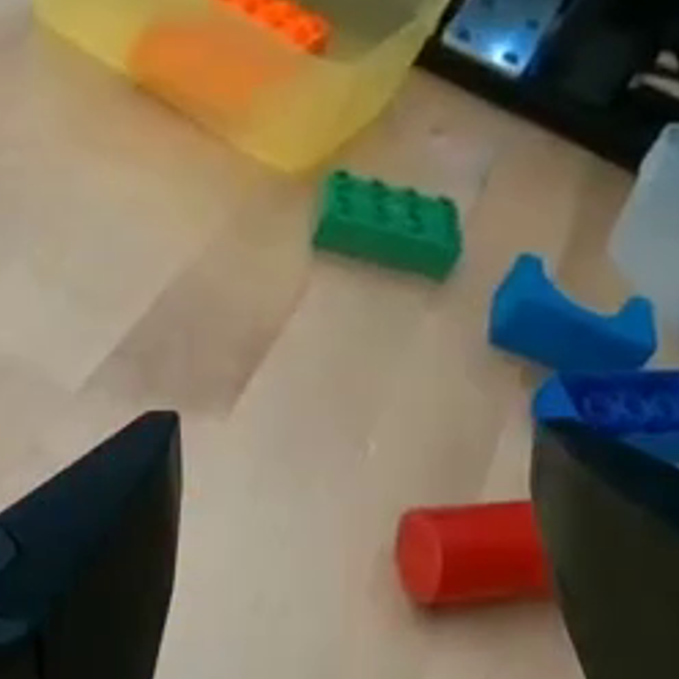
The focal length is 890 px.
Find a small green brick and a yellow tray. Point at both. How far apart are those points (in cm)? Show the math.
Small green brick: at (390, 223), depth ≈ 37.9 cm
Yellow tray: at (313, 91), depth ≈ 37.8 cm
Offset in the image plane ≈ 6.5 cm
Depth offset = 37.9 - 37.8 = 0.1 cm
Total distance = sqrt(offset in the image plane^2 + depth offset^2) = sqrt(6.5^2 + 0.1^2) = 6.5 cm
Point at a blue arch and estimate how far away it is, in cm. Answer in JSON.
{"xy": [570, 316], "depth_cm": 35.3}
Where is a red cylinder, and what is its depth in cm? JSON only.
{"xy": [472, 554], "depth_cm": 26.8}
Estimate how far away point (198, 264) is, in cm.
36.0
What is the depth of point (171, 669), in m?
0.25
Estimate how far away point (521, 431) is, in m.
0.34
